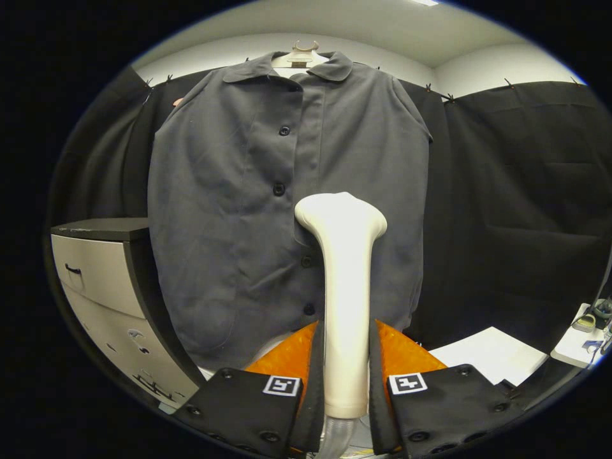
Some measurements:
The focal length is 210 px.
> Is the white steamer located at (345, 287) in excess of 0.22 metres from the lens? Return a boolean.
False
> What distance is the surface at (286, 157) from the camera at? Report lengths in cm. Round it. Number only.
26
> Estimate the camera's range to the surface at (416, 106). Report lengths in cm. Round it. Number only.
98
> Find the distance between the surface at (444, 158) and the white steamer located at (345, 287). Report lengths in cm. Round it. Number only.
133
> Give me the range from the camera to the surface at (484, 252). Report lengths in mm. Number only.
821
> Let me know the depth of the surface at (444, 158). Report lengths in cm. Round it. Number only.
103
